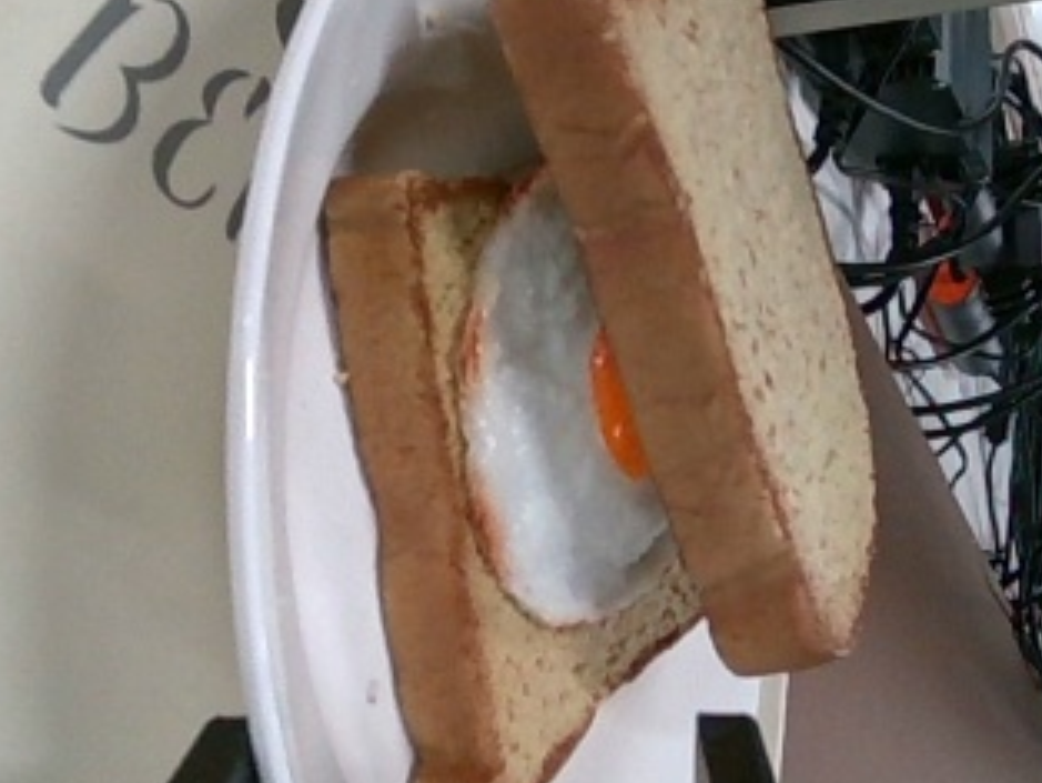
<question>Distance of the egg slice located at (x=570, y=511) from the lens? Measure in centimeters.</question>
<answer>About 21.4 cm</answer>
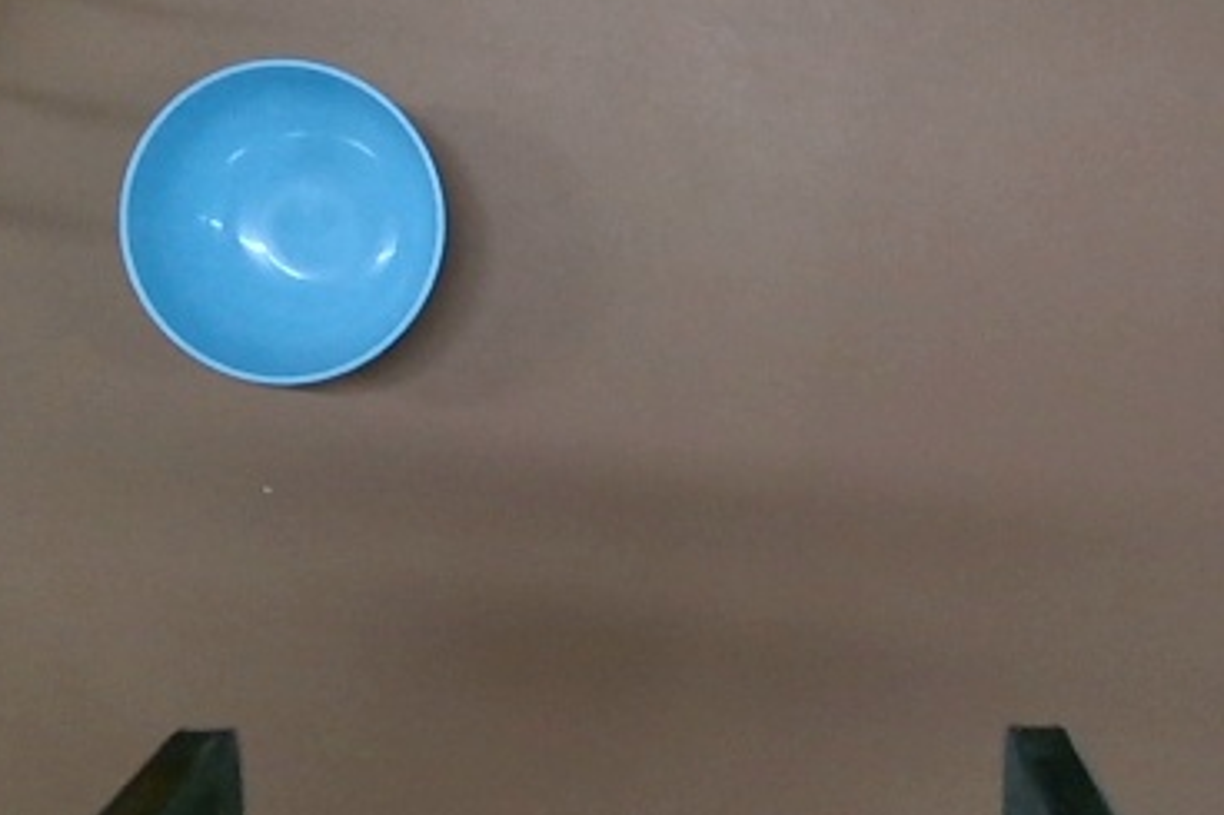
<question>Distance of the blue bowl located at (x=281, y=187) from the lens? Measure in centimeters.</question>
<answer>About 56.7 cm</answer>
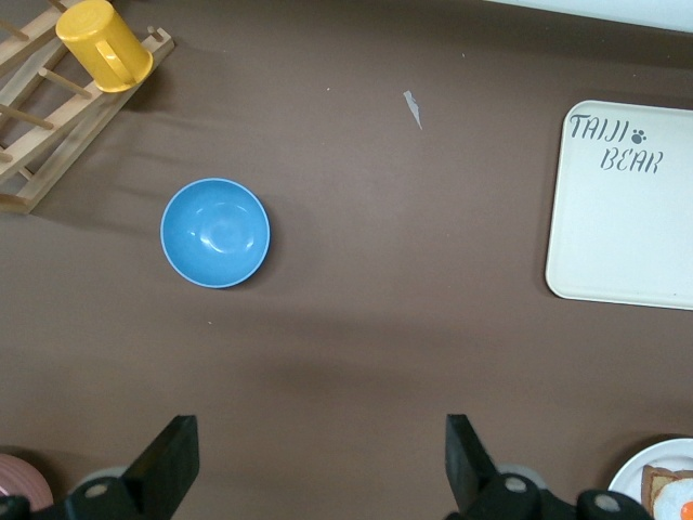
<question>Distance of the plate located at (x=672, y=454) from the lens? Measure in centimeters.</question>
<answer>About 56.5 cm</answer>
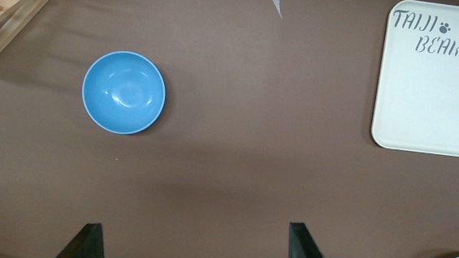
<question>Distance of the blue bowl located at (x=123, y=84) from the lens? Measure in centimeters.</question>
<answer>About 54.3 cm</answer>
